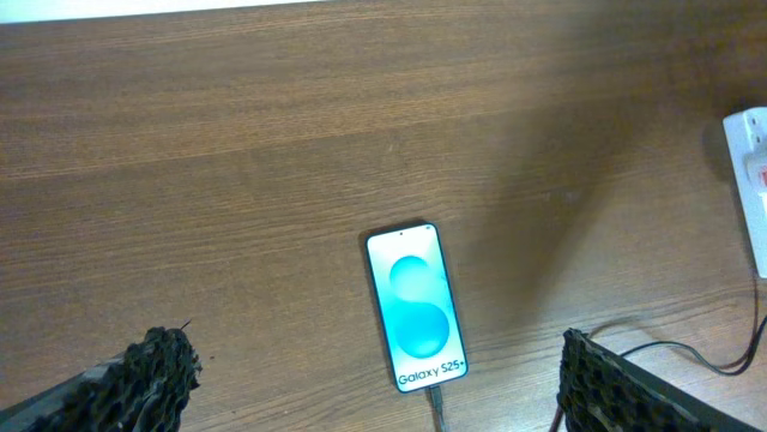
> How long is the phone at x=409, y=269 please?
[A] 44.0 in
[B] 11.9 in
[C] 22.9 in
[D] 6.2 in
D
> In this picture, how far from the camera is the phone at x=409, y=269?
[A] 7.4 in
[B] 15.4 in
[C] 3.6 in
B
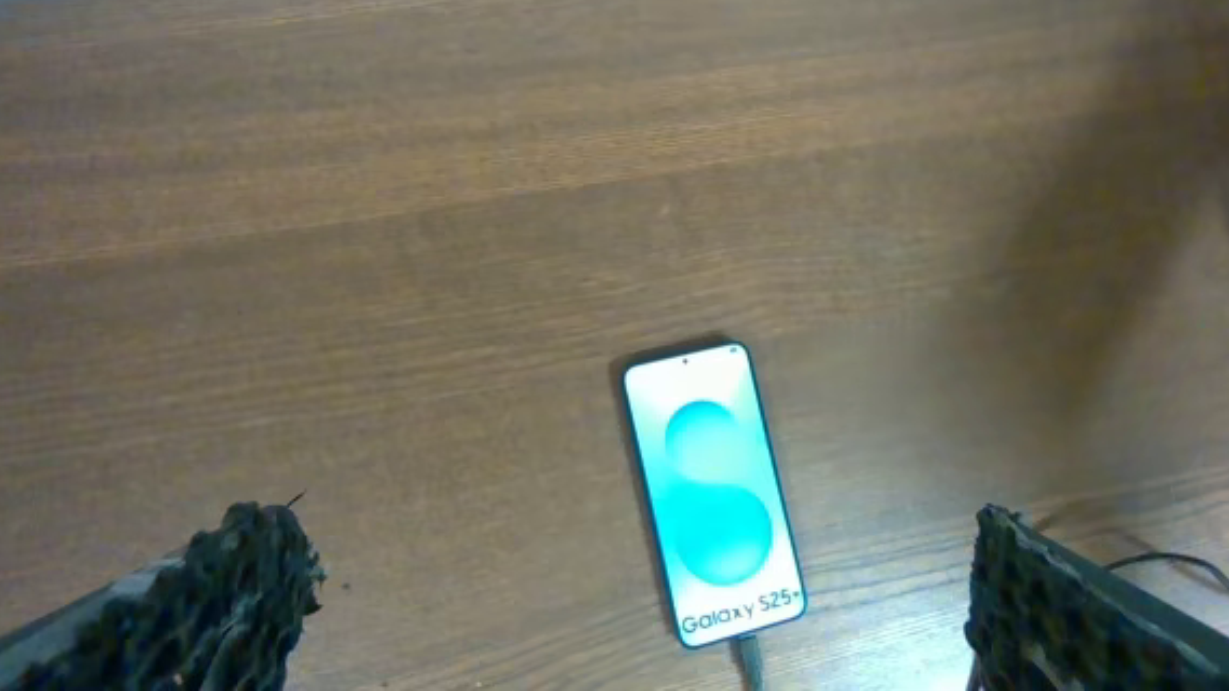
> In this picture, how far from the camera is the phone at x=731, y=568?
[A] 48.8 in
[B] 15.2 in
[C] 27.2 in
B
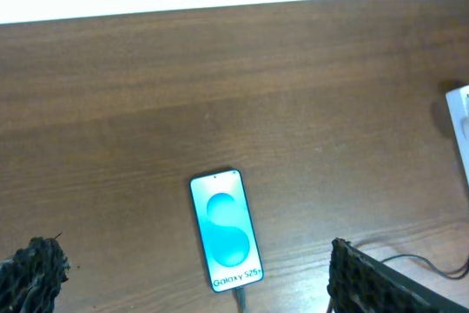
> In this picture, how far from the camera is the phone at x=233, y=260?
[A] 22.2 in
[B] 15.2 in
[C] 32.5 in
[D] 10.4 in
B
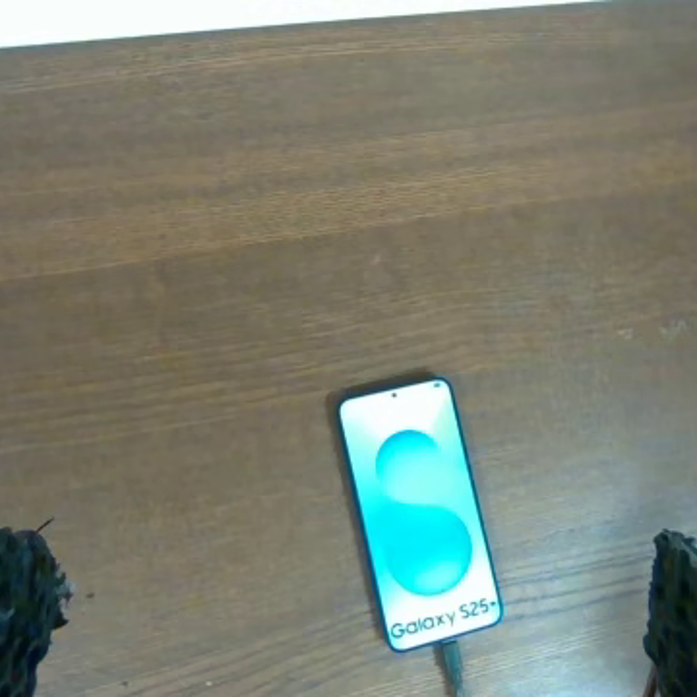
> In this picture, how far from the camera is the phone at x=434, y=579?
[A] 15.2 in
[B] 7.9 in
A
